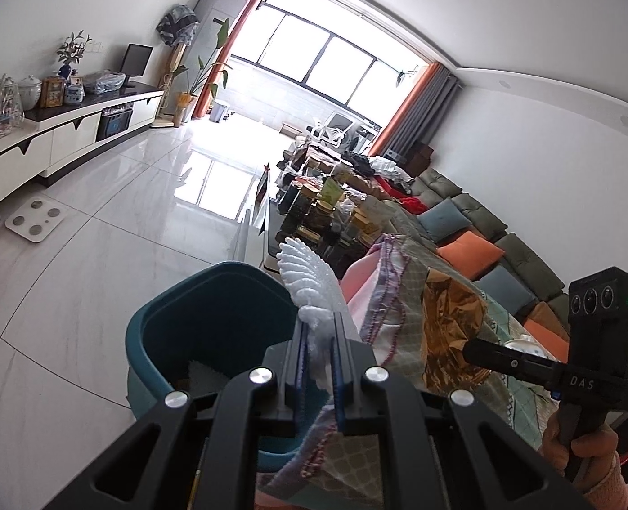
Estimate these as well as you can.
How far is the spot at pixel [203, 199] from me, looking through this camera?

Estimated at 172.5 centimeters.

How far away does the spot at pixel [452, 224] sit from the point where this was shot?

Looks like 219.1 centimeters.

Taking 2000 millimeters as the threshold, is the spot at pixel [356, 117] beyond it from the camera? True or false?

True.

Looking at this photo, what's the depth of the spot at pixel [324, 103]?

It's about 437.5 centimeters away.

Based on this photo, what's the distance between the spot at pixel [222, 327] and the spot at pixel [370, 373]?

Looks like 27.9 centimeters.

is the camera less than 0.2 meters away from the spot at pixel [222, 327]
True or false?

False.

